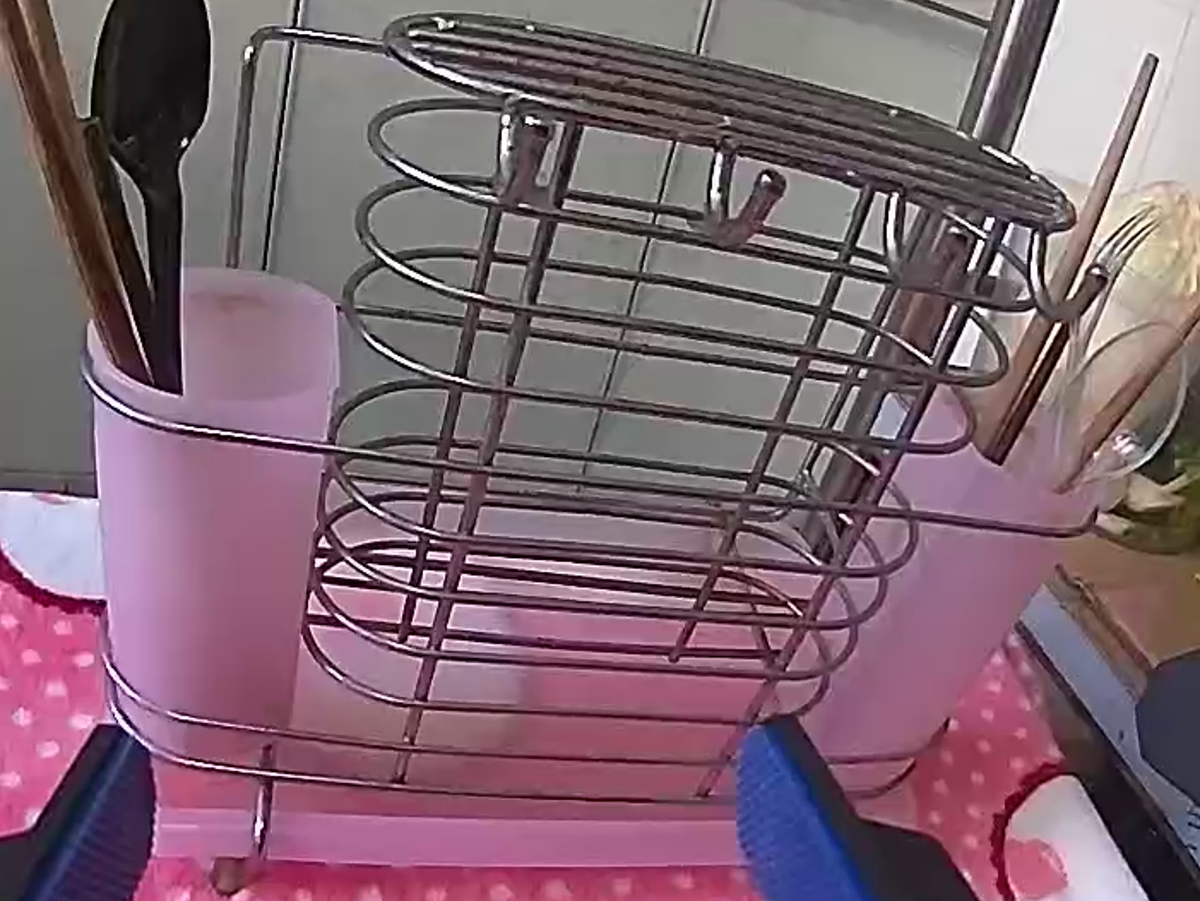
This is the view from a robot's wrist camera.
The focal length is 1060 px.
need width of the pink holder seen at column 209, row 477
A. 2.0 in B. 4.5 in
A
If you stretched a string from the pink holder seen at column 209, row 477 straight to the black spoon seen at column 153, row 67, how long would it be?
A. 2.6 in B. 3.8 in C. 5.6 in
B
